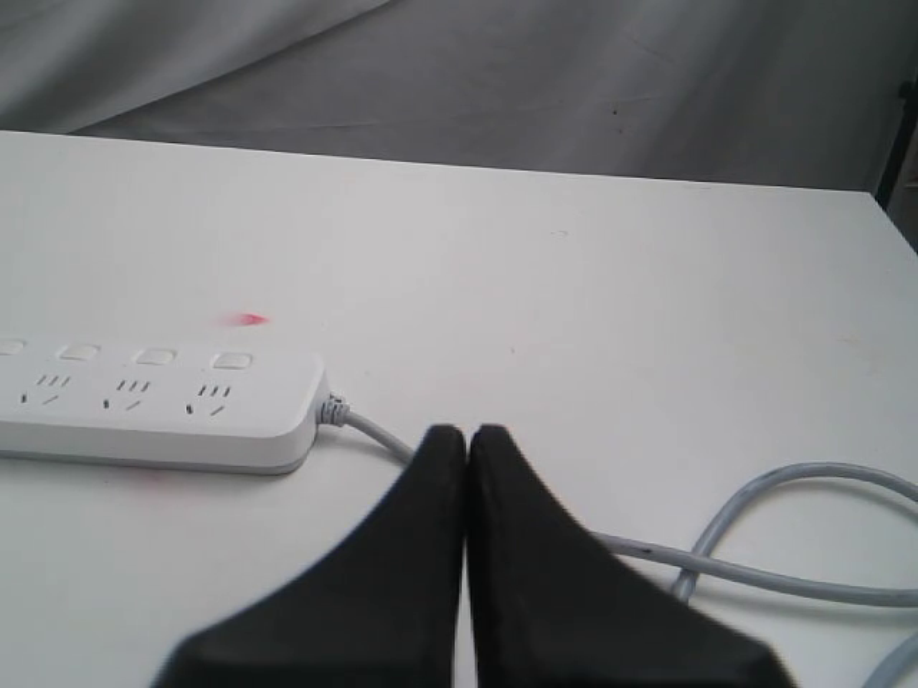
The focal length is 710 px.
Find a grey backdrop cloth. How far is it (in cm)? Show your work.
Pixel: (760, 92)
Edge pixels: (177, 94), (895, 94)
Apparent size = 895 − 177 = 718 px
Physical size ≈ 116.1 cm
Distance from the camera = focal length × physical size ÷ apparent size = 710 × 116.1 ÷ 718 = 114.8 cm
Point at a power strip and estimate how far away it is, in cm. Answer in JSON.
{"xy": [202, 407], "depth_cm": 34.9}
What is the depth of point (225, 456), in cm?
33.4
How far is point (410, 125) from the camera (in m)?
1.213
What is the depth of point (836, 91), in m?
1.117
